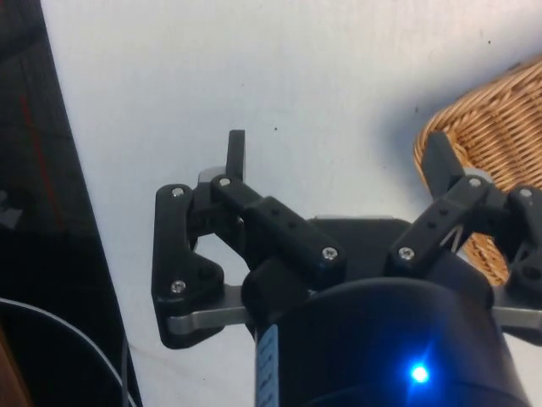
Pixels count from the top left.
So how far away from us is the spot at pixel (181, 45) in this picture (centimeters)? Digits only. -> 40
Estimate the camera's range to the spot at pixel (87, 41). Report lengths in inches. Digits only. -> 16
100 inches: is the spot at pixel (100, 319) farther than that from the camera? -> no
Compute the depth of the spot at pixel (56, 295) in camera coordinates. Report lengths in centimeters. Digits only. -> 176
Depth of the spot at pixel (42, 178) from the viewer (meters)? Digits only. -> 1.50
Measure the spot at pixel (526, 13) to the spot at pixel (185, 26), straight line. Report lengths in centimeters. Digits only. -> 25
